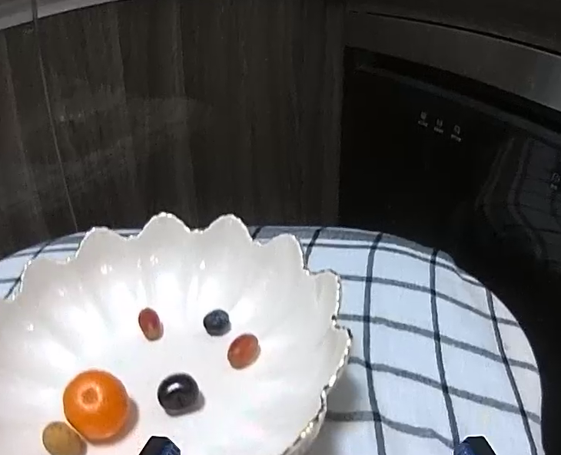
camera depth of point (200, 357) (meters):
0.351
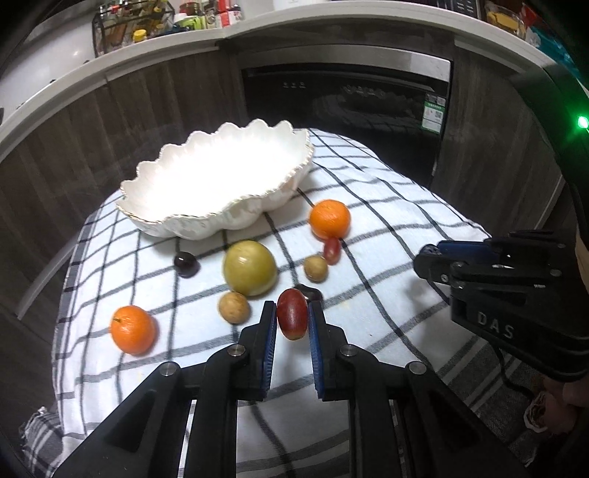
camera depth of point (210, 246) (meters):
0.250
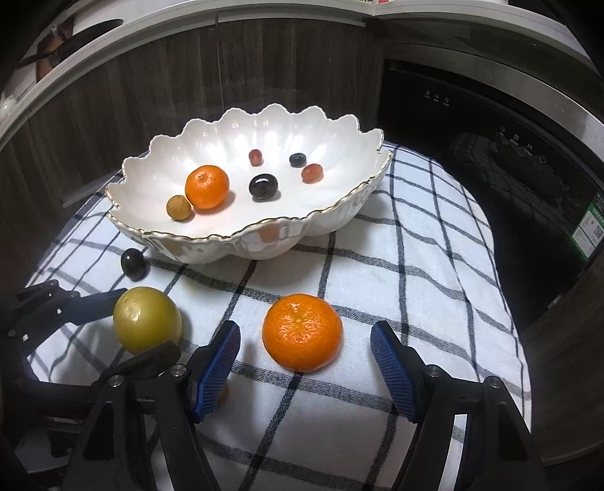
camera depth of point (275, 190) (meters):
0.220
